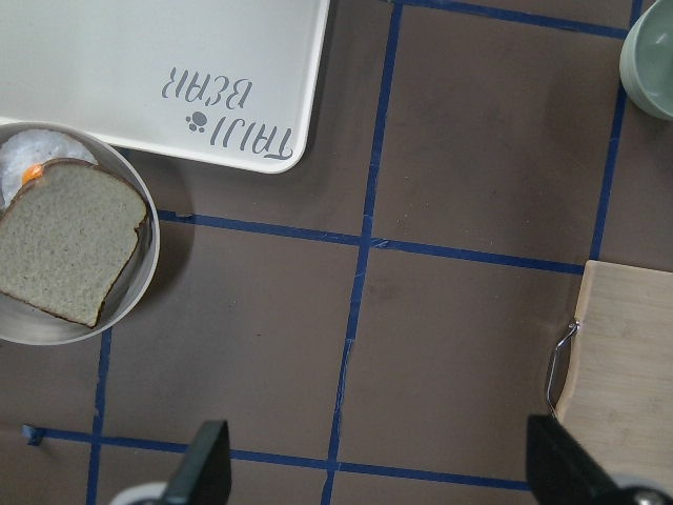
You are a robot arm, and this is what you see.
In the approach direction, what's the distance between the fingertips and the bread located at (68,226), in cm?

25.5 centimeters or so.

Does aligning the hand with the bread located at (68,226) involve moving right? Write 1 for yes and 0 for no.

0

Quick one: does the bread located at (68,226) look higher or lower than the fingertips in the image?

The bread located at (68,226) is higher in the image.

